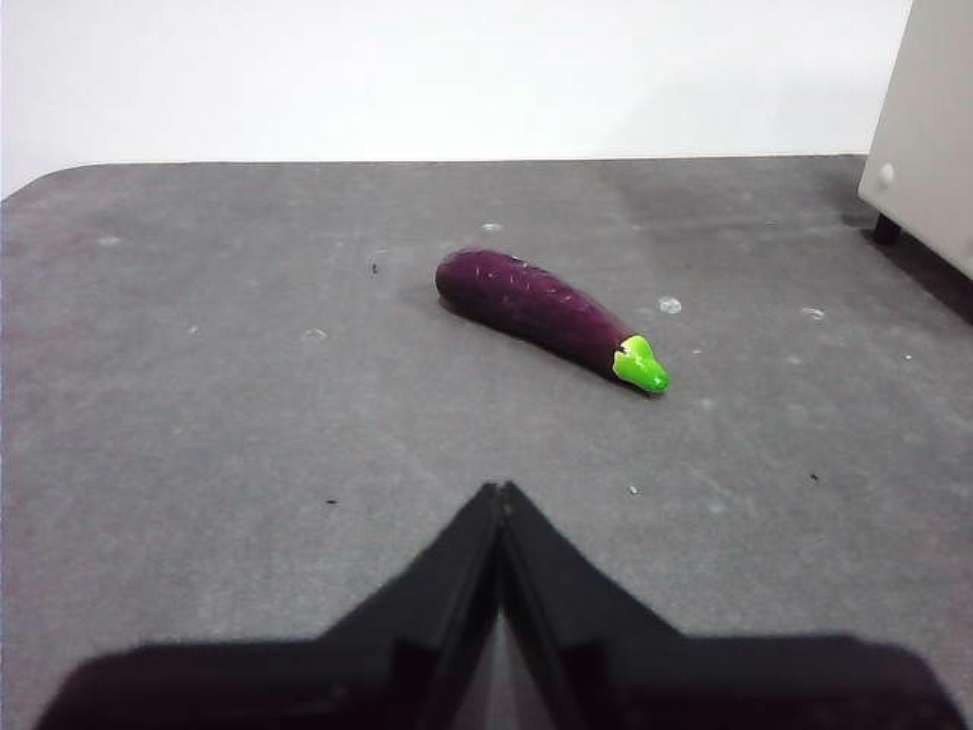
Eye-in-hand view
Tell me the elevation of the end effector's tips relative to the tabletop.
Approx. 12.4 centimetres
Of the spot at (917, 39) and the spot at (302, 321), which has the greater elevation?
The spot at (917, 39)
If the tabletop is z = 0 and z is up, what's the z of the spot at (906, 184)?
Approx. 5.7 centimetres
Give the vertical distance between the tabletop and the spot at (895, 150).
Approx. 7.5 centimetres
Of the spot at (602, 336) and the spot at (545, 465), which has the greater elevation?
The spot at (602, 336)
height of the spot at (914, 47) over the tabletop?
Approx. 14.3 centimetres
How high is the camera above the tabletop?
Approx. 21.5 centimetres
